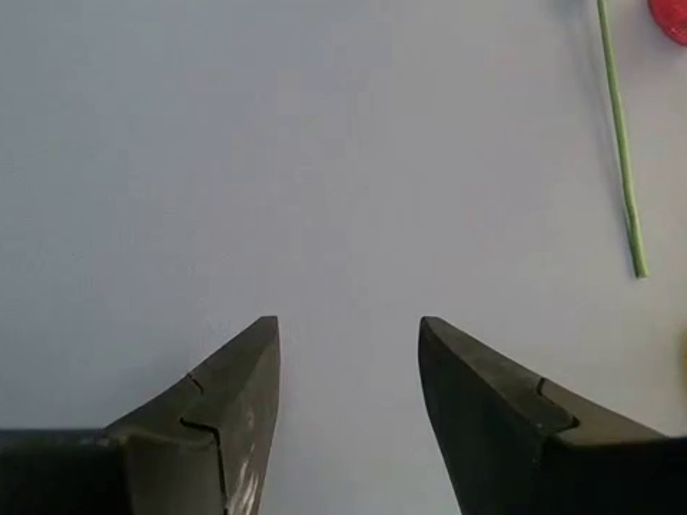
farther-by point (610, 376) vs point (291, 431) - 7 cm
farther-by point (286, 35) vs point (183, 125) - 3 cm
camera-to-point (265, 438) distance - 9 cm
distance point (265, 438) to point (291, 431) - 7 cm
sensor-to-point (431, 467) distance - 17 cm
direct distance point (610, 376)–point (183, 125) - 22 cm
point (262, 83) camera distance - 19 cm
